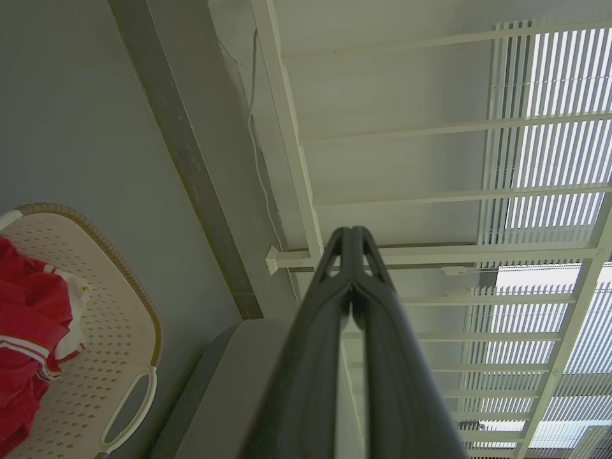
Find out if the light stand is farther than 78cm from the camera Not found.
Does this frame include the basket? Yes.
